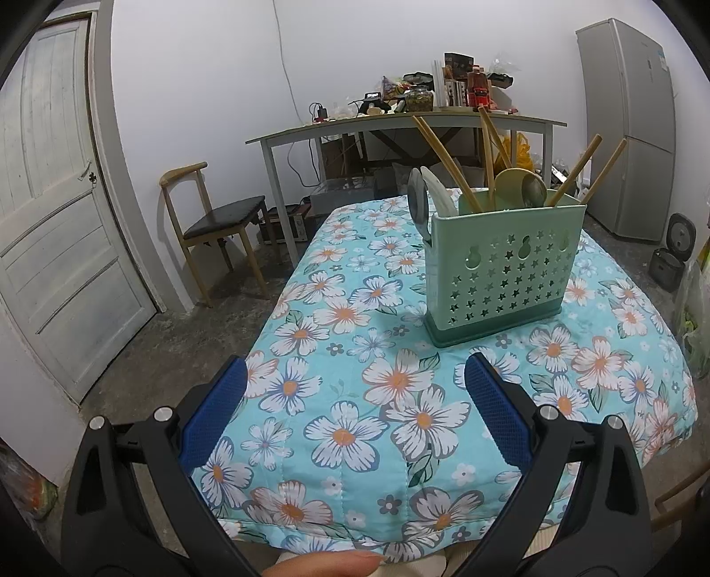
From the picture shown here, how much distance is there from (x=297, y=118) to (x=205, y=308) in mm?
1808

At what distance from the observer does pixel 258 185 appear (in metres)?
1.752

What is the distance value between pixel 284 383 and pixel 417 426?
5.36 inches

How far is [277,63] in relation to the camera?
5.551 feet

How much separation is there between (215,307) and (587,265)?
4.796 ft

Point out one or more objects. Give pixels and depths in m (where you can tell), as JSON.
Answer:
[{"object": "mint-green utensil holder", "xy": [501, 271], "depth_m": 0.235}, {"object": "white door", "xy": [53, 213]}, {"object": "cluttered grey table", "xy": [386, 121], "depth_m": 0.819}, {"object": "grey fridge", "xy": [630, 133]}, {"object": "floral-quilted table", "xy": [345, 400], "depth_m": 0.233}, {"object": "wooden chair", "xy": [212, 222], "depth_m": 1.120}]

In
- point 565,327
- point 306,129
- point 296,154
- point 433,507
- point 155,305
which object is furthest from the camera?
point 296,154

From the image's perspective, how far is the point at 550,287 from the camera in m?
0.256

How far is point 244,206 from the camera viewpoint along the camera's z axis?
4.044 ft

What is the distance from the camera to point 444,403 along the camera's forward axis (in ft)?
0.698

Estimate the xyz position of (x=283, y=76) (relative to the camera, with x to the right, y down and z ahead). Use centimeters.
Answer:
(-63.5, -179.3, 181.6)

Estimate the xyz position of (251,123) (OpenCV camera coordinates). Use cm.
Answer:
(-73.9, -112.0, 158.6)

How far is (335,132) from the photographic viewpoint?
893mm

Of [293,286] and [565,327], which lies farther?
[293,286]

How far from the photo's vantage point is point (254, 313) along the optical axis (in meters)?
1.184

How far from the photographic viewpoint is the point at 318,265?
1.433ft

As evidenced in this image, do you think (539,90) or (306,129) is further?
(539,90)

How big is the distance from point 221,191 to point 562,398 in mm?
1734
